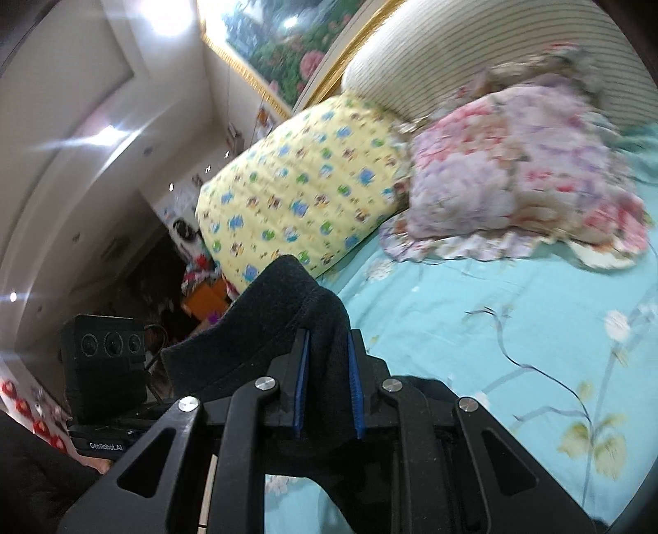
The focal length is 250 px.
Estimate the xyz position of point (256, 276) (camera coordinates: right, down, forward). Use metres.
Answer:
(-0.143, 0.011, 0.501)

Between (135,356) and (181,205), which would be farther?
(181,205)

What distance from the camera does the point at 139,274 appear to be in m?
3.674

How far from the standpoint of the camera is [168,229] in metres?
2.602

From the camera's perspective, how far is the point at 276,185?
52.0 centimetres

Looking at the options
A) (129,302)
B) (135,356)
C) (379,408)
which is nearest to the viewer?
(379,408)

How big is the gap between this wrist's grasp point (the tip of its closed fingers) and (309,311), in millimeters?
21

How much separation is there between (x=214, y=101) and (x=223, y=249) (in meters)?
2.336

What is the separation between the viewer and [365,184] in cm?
49.3

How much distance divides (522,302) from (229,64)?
1.844m

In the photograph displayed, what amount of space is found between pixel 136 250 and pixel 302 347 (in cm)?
484.4

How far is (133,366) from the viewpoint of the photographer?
6.43 inches

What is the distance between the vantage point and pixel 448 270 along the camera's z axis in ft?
1.141

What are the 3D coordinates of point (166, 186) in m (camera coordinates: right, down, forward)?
(-1.957, -1.041, 2.524)

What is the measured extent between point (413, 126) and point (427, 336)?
406 mm

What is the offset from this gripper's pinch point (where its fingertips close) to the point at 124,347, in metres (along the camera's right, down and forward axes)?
(-0.171, 0.028, 0.027)

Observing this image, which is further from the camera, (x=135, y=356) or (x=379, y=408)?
(x=135, y=356)

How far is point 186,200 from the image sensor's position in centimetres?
263.9

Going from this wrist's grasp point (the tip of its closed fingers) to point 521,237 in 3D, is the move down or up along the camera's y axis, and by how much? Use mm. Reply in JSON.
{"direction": "up", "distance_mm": 81}

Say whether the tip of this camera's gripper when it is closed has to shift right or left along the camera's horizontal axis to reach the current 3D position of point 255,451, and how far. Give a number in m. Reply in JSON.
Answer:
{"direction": "left", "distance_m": 0.019}

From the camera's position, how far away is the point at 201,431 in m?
0.061

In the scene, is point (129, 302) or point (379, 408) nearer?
point (379, 408)

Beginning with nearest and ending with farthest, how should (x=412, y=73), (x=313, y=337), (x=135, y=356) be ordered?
(x=313, y=337) < (x=135, y=356) < (x=412, y=73)

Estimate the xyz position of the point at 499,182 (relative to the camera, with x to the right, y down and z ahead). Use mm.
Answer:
(230, -118, 265)

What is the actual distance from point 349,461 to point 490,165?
0.366m

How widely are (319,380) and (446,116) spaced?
1.439ft

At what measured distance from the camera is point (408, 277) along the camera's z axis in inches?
15.93
